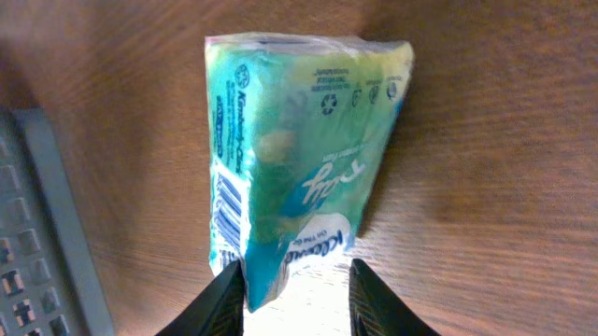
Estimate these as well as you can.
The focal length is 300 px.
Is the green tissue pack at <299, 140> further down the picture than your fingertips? No
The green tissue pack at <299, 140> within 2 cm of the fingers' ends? No
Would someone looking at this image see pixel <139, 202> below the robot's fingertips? No
